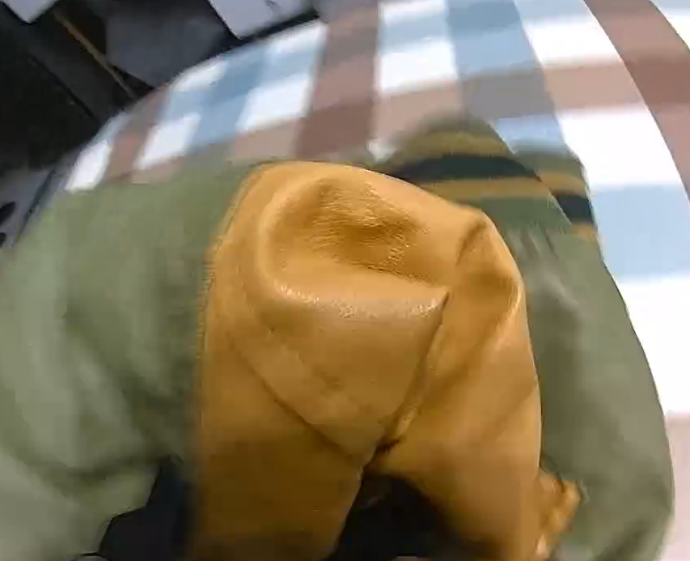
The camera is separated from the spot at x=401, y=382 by 8.1 centimeters.
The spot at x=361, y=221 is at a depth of 8.5 centimeters.
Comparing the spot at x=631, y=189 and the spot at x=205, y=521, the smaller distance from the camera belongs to the spot at x=205, y=521.
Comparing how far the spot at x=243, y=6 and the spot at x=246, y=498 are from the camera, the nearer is the spot at x=246, y=498.
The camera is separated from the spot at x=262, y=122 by 35.5 centimeters.
